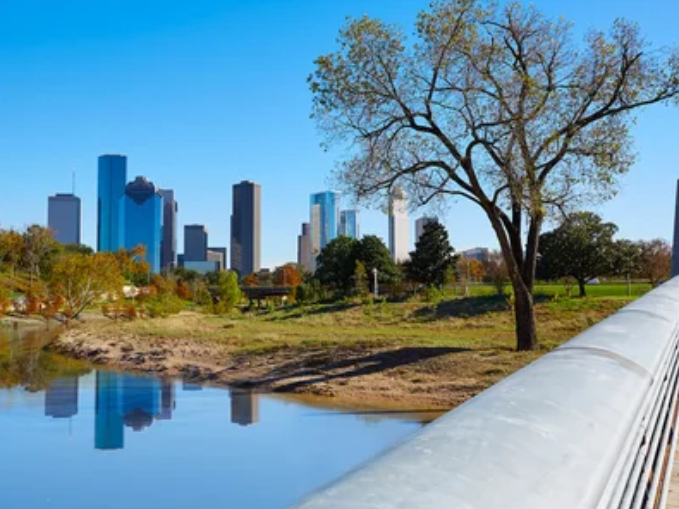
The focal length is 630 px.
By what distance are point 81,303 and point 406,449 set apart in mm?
46964

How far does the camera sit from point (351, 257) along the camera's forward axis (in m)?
57.3

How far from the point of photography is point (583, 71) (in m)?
15.3

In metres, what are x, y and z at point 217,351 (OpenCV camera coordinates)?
(-3.95, 3.14, 20.41)

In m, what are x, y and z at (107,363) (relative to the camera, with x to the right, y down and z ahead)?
(-7.98, 3.76, 21.68)

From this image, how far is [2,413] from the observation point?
13.1 meters

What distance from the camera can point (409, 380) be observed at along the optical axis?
14.3 m

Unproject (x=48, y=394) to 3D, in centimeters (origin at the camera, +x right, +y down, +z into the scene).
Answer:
(-717, 346, 1554)

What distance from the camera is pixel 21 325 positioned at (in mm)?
41197

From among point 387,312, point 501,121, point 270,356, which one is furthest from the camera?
point 387,312

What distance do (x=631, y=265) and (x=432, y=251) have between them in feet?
46.6

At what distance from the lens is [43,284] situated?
5220cm

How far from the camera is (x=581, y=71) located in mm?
15272

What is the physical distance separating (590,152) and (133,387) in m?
12.9

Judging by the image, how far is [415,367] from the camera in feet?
49.8

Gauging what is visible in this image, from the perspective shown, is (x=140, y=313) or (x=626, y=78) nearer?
(x=626, y=78)

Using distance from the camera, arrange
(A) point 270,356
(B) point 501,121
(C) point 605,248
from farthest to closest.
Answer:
(C) point 605,248 > (A) point 270,356 > (B) point 501,121

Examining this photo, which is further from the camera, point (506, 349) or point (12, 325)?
point (12, 325)

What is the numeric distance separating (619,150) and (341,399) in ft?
29.1

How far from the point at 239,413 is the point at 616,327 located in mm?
10800

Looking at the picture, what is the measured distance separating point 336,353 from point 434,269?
32533mm

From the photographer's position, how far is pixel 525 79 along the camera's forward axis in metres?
14.7

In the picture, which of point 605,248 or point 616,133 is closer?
point 616,133
